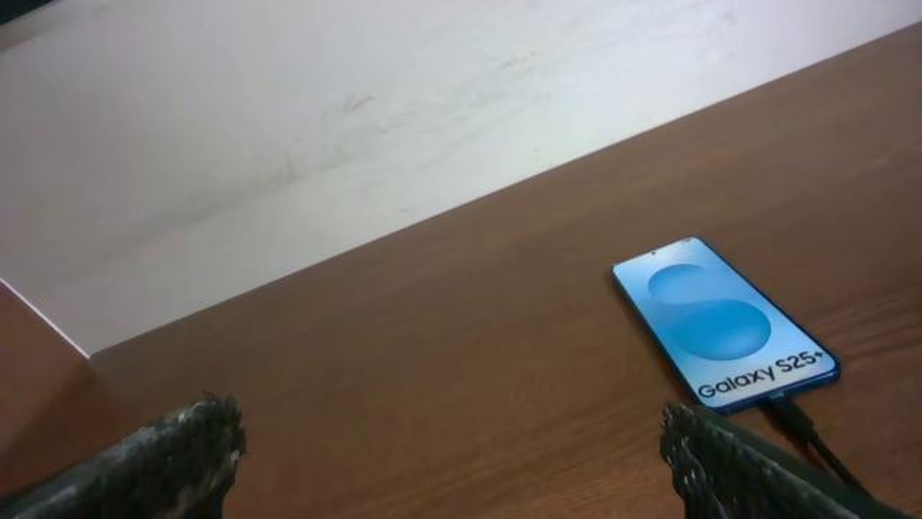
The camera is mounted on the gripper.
Can you confirm the phone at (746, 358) lies to the right of the end effector? Reply YES or NO.
YES.
Teleop check — nudging the hand 200 mm forward, would it still be short of the phone? Reply YES or NO.
NO.
